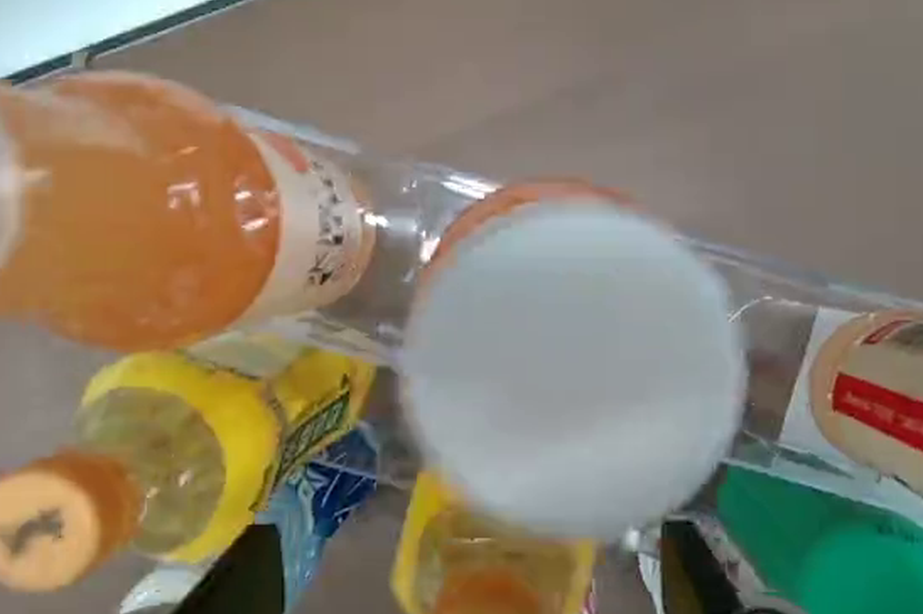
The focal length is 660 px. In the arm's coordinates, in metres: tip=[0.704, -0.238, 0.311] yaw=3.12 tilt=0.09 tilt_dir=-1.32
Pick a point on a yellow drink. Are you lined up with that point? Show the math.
Yellow drink: at (480, 591)
Where the gripper would land: (513, 362)
Error right in the picture: about -0.001 m
Error up in the picture: about -0.021 m
Picture right, in the arm's axes = (cos(yaw), sin(yaw)) = (cos(3.12), sin(3.12)) = (-1.000, 0.022)
Picture up, in the arm's axes = (-sin(yaw), cos(yaw)) = (-0.022, -1.000)
Move = error right * picture right + error up * picture up = -0.001 * (-1.000, 0.022) + (-0.021) * (-0.022, -1.000) = (0.001, 0.021) m
Target = tip + move = (0.704, -0.238) + (0.001, 0.021) = (0.705, -0.217) m
Distance to move = sqrt(0.001^2 + 0.021^2) = 0.021 m
Lined up (within 0.02 m)? 0.021 >= 0.02, so no
